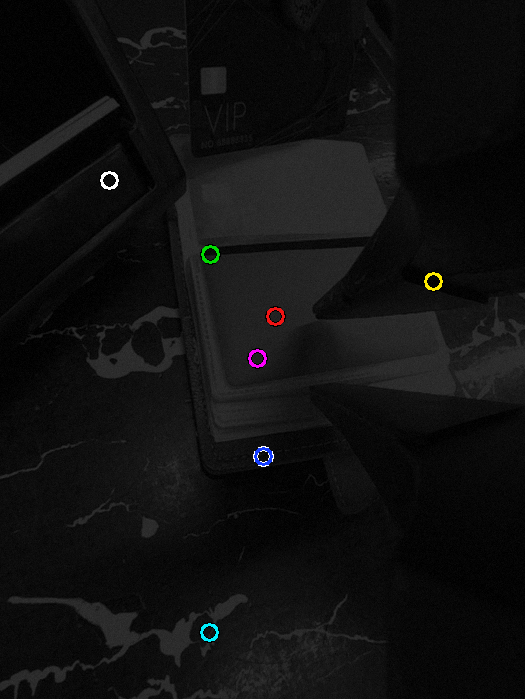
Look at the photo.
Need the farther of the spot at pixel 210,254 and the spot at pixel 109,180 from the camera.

the spot at pixel 210,254

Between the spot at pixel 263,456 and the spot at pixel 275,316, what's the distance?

2.0 inches

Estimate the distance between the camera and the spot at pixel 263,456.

5.6 inches

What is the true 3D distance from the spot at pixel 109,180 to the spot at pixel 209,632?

5.4 inches

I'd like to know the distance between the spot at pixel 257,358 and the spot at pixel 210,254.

1.8 inches

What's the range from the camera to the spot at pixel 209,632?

4.7 inches

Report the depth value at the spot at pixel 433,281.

2.7 inches

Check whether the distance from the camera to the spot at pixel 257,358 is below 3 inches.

no

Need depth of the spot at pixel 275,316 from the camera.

6.2 inches

